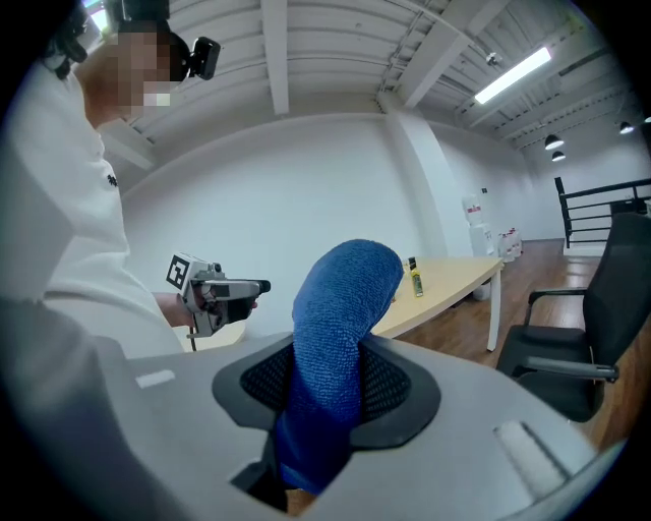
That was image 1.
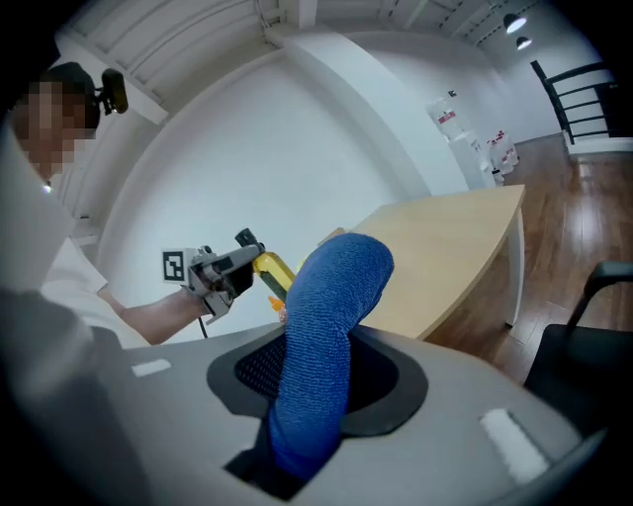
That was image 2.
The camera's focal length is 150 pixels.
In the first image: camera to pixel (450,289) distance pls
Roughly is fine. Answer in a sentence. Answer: It's roughly 0.6 m from the lens.
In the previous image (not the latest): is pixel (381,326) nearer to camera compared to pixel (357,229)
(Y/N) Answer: Y
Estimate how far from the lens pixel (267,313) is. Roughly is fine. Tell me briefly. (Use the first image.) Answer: Maybe 1.4 m.
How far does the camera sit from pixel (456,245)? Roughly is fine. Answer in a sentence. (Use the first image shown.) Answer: It's roughly 1.5 m from the lens.
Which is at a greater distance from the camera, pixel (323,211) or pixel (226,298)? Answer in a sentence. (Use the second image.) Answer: Pixel (323,211) is more distant.
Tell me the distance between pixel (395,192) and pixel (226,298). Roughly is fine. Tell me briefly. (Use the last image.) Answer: Estimated: 1.4 m.
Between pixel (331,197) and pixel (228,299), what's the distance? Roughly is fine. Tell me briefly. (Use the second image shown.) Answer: Around 1.0 m.
